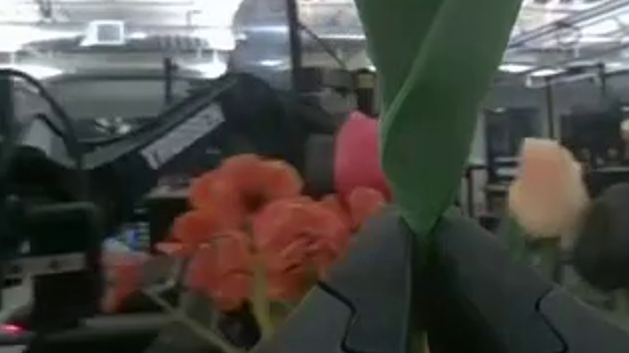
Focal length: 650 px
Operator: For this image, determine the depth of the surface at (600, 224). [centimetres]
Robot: It's 27.1 centimetres away.
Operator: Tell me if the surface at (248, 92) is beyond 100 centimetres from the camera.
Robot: no
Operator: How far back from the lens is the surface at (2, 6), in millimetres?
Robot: 4860 millimetres.
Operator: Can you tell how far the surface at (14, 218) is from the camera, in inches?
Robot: It's 14.4 inches away.
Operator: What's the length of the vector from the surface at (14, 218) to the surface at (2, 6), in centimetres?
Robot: approx 515.3 centimetres
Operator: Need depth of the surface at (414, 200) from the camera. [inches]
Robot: It's 3.9 inches away.
